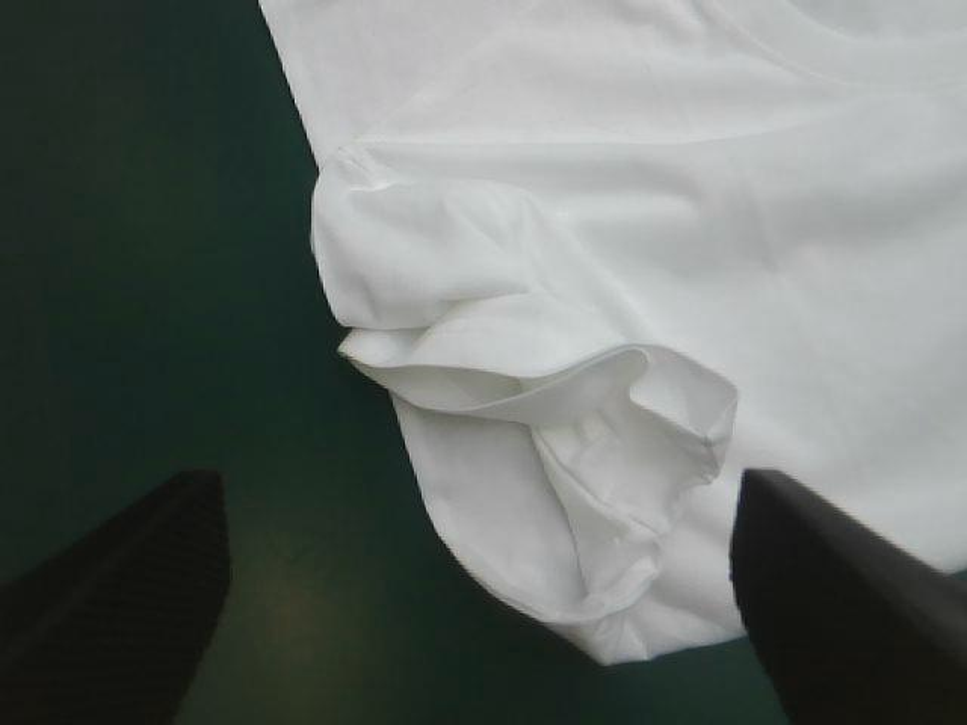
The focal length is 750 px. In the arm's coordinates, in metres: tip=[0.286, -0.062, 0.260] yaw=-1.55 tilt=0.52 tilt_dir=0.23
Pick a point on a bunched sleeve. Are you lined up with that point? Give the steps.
Bunched sleeve: at (559, 393)
Going straight down, the gripper lands at: (536, 466)
Gap right in the image ≈ 0.012 m
Gap up in the image ≈ 0.027 m
Image right, in the arm's axes = (cos(yaw), sin(yaw)) = (cos(-1.55), sin(-1.55)) = (0.021, -1.000)
Image up, in the arm's axes = (-sin(yaw), cos(yaw)) = (1.000, 0.021)
Move = gap right × image right + gap up × image up = 0.012 × (0.021, -1.000) + 0.027 × (1.000, 0.021) = (0.027, -0.011) m
New position = tip + move = (0.286, -0.062) + (0.027, -0.011) = (0.313, -0.073) m
Length of the move = √(0.027² + (-0.011)²) = 0.029 m
Lined up (within 0.02 m)? 0.029 ≥ 0.02, so no
